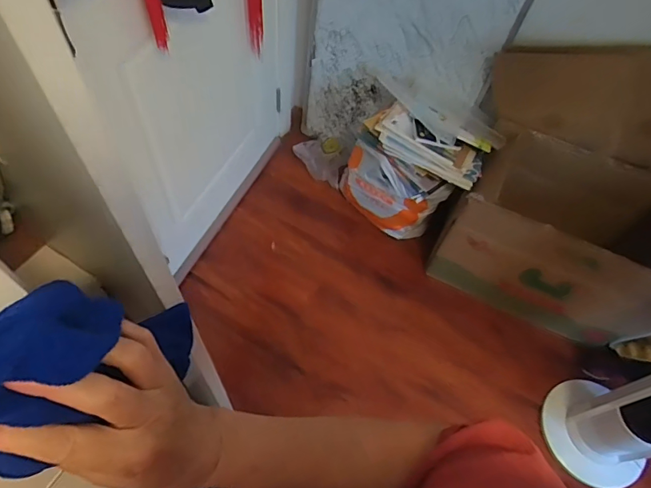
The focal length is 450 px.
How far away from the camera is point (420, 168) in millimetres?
1391

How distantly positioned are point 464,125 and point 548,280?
0.541 meters

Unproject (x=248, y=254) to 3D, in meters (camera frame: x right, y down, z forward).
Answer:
(-0.266, 0.037, 1.561)

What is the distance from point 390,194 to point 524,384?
2.379 ft

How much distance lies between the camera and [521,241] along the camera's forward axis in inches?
50.08

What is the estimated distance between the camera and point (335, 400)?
4.794 ft

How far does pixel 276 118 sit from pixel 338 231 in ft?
1.673

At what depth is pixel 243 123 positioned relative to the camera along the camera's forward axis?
151.6cm

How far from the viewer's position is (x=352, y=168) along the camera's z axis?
1555 mm

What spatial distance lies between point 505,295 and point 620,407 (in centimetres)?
45.2

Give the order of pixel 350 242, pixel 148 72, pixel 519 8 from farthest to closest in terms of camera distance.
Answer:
pixel 350 242, pixel 519 8, pixel 148 72

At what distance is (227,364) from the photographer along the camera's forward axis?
1.363m

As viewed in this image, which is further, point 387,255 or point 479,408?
point 387,255

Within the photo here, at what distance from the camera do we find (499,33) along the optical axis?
1296 millimetres

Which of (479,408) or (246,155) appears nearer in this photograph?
(479,408)

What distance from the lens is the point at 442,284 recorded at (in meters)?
1.597

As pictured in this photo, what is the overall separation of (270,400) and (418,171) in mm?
824

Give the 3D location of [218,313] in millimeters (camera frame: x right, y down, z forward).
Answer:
(-357, 231, 1489)

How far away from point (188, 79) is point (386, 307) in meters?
0.929

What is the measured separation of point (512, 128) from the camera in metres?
1.442

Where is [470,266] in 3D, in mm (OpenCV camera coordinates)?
(489, 77, 1533)

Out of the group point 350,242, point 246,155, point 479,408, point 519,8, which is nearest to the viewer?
point 519,8

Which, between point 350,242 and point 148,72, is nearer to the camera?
point 148,72
